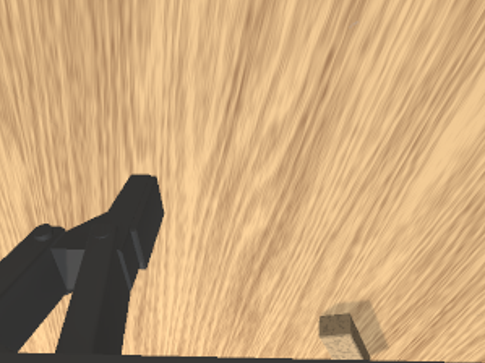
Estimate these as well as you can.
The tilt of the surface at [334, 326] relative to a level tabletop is 89 deg.
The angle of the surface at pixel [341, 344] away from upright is 89 deg.
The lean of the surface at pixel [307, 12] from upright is 90 deg.
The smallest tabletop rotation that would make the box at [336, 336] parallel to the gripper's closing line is 74 deg.
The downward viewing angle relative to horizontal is 40 deg.
